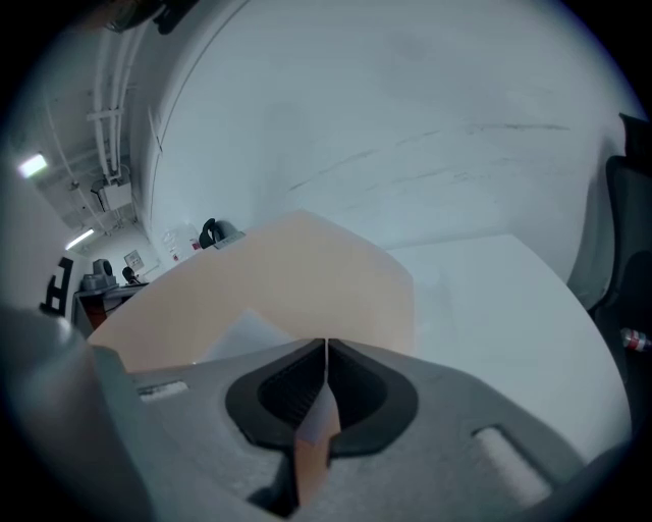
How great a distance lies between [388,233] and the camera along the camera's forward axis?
50.0 cm

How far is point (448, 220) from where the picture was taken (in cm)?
39.3

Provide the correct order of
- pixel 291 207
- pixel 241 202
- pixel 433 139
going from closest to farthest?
pixel 433 139, pixel 291 207, pixel 241 202

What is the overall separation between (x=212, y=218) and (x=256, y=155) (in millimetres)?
504

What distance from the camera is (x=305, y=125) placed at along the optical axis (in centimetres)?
43.1

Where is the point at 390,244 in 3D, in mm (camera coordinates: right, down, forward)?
(226, -50, 512)

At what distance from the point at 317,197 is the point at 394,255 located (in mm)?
346

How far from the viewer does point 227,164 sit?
637mm

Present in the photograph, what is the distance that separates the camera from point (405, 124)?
12.70 inches

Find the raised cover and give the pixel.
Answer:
(274, 291)

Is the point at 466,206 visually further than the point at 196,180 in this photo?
No

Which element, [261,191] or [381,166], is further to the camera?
[261,191]

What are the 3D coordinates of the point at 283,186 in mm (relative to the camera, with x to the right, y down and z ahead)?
(-173, -296, 581)

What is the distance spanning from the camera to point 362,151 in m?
0.412

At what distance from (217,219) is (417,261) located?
1131 millimetres

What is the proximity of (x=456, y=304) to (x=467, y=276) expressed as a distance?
0.257 feet

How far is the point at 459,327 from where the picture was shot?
29.8 cm

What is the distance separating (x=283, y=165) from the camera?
53.7 cm
